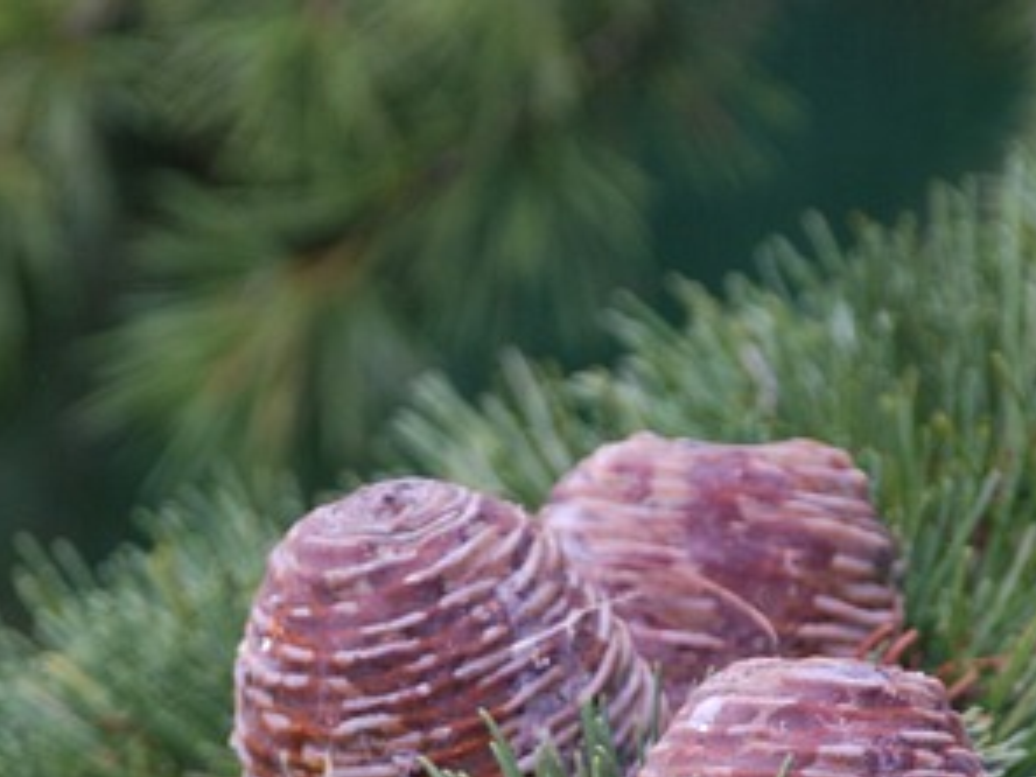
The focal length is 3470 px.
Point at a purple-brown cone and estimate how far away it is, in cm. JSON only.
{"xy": [411, 666], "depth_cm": 44.6}
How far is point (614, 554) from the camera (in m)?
0.49
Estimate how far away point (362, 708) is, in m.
0.45
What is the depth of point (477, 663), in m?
0.45
